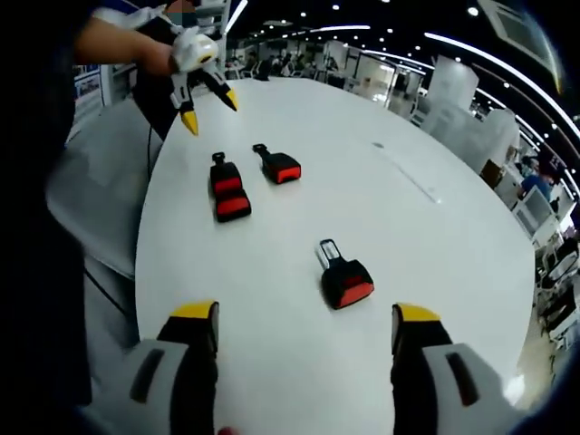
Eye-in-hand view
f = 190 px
Question: Which one's nearer, point (310,62) or point (180,76)? Reply in plain English.
Answer: Looking at point (310,62) and point (180,76), the camera sits closer to point (180,76).

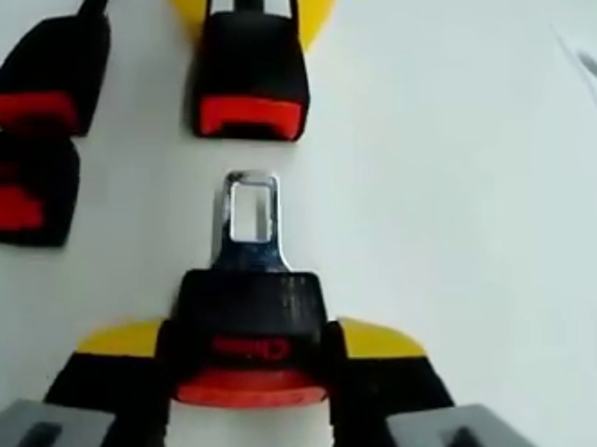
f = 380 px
Question: Which one's nearer, point (442,249) or point (35,397)? Reply in plain English.
Answer: Looking at point (442,249) and point (35,397), the camera sits closer to point (35,397).

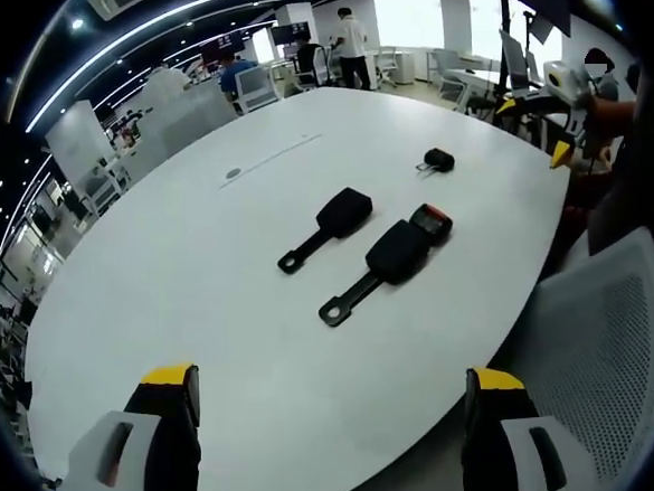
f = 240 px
Question: Which one's nearer, point (372,234) or point (438,362)? Reply in plain English.
Answer: Looking at point (372,234) and point (438,362), the camera sits closer to point (438,362).

